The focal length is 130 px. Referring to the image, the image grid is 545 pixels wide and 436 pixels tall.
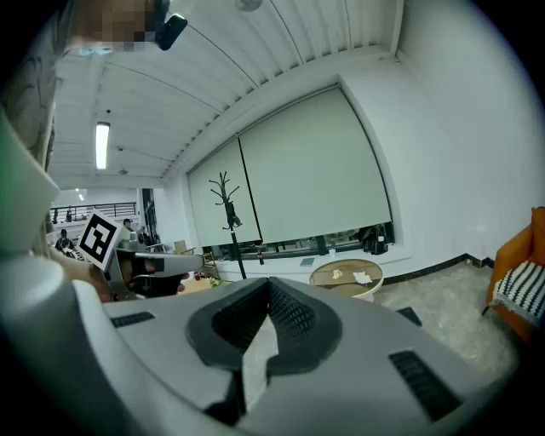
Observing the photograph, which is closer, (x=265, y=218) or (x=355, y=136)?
(x=355, y=136)

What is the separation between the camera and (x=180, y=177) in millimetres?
2698

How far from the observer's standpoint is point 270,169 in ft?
5.861

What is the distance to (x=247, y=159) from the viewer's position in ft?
6.414

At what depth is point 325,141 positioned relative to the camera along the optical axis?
1405 mm

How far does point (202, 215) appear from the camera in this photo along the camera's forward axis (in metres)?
2.650

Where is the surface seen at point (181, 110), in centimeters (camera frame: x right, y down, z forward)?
(-140.7, -168.8, 145.1)

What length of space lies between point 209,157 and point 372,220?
295.3 centimetres

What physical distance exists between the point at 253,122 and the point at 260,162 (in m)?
0.744

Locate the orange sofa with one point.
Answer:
(508, 258)

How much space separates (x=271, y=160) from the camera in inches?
69.51

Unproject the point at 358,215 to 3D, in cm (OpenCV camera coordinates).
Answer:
(101.7, -1.8, 131.8)

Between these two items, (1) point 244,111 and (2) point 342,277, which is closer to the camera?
(2) point 342,277

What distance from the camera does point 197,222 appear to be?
9.141 ft

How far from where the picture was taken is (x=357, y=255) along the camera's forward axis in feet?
4.203

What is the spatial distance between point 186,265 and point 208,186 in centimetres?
266.5

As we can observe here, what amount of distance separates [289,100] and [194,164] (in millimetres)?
2373

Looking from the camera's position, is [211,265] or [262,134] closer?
[262,134]
